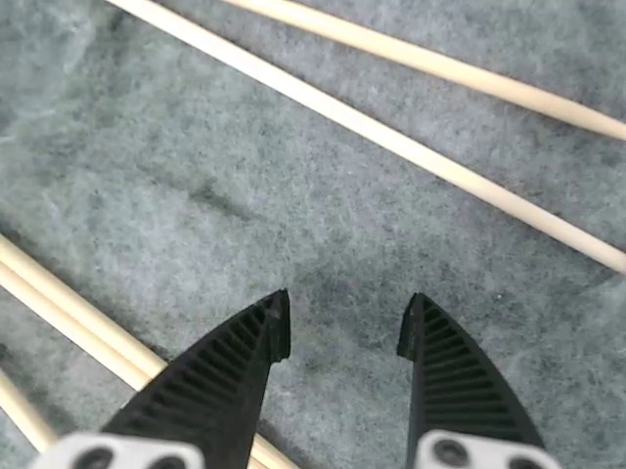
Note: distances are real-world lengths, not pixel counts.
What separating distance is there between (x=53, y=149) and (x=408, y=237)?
0.363 ft

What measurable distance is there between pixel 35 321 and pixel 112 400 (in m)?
0.033

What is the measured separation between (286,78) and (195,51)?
0.093 feet

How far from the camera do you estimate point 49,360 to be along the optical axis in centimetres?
13.5

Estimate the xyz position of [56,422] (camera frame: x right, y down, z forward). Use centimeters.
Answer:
(-8.2, 5.8, 13.6)

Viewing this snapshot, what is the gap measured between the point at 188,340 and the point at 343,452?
59 mm

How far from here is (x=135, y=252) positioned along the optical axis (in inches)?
5.28

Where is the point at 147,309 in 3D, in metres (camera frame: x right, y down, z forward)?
(-0.053, 0.023, 0.135)

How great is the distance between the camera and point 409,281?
0.135m

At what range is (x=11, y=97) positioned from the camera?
0.435ft

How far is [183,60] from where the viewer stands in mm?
133

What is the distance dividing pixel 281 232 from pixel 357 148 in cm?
3.5

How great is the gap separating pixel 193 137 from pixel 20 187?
0.179ft

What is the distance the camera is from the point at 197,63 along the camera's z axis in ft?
0.436

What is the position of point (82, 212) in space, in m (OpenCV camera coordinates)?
(-0.072, -0.007, 0.134)

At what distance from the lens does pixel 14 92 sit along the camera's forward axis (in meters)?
0.133

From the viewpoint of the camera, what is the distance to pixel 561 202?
13.4cm

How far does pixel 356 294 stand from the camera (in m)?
0.135
